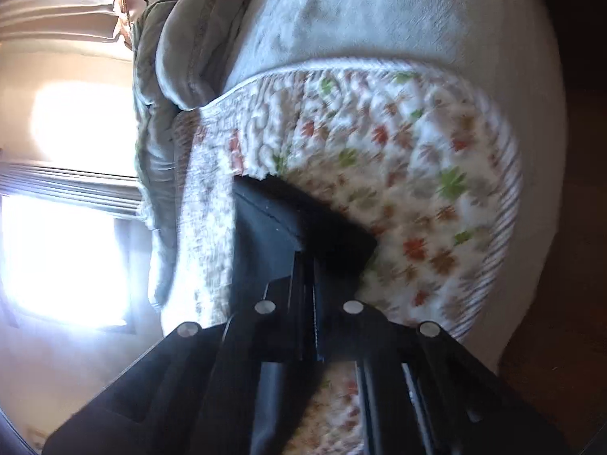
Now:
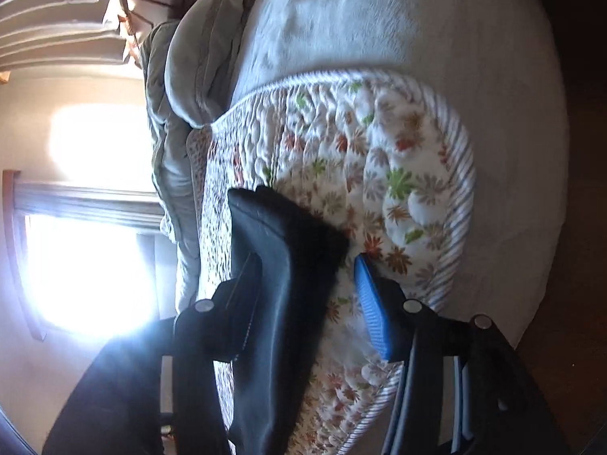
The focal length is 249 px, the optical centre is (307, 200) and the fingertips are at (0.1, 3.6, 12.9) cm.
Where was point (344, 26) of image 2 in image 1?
[383, 16]
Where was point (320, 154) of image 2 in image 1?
[349, 146]
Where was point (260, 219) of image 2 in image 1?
[268, 211]
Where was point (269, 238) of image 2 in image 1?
[278, 232]
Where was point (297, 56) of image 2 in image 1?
[319, 40]
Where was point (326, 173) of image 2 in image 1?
[357, 166]
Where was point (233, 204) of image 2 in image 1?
[238, 194]
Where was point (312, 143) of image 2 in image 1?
[339, 133]
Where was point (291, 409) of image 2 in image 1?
[294, 414]
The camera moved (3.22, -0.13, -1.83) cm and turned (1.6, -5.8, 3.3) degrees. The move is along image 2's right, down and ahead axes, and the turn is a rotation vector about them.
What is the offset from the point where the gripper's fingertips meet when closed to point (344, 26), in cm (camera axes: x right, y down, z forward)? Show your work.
Match in image 1: (383, 16)
Lens distortion: too large to triangulate
Depth by eye: about 15.6 cm
Right of the camera: about 2.8 cm
Down from the camera: about -13.4 cm
Offset = (right, down, depth) - fingertips = (2.8, -13.4, 15.6) - (0.1, 3.6, 12.9) = (2.7, -17.0, 2.7) cm
Would closing now pinch that exact spot? no
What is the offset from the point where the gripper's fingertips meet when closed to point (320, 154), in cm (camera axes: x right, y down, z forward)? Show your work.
Match in image 1: (349, 146)
Lens distortion: small
Corrected for the turn = (349, 146) rotated by (-1.6, 5.8, -3.3) degrees = (372, 149)
Disparity in x = 372 - 320 = 52 px
Pixels from centre = 372 - 307 = 65 px
Depth = (focal length * move right - pixels from centre * move ahead) / disparity = (249 * 3.22 - 65 * (-1.83)) / 52 = (801.78 - (-118.95)) / 52 = 920.73 / 52 = 17.7 cm
Right of the camera = (x - centre x) * depth / focal length = (320 - 307) * 17.7 / 249 = 0.9 cm
Down from the camera = (y - centre y) * depth / focal length = (154 - 200) * 17.7 / 249 = -3.3 cm
Offset = (right, down, depth) - fingertips = (0.9, -3.3, 17.7) - (0.1, 3.6, 12.9) = (0.8, -6.9, 4.8) cm
Would closing now pinch that exact spot? no
